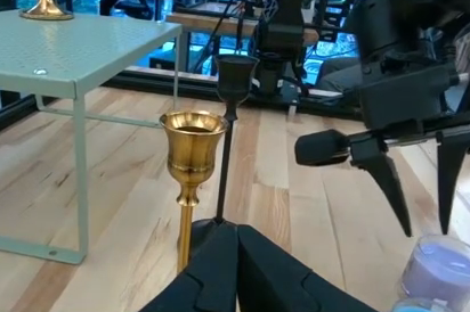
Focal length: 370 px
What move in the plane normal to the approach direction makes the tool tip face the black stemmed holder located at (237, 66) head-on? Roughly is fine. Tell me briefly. Just 1 centimeter right and 4 centimeters up.
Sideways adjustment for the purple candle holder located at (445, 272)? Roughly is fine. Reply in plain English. Roughly 19 centimeters right for the purple candle holder located at (445, 272).
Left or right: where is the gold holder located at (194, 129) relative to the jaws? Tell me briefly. Going by the photo, left.
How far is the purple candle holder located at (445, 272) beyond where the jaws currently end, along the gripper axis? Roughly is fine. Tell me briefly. That'd be 16 centimeters.
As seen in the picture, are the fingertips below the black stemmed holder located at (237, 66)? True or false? True.
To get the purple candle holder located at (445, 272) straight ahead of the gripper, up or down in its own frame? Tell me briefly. Move down.
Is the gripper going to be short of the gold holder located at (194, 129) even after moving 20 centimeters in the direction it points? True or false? false
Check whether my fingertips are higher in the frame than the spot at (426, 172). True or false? False.
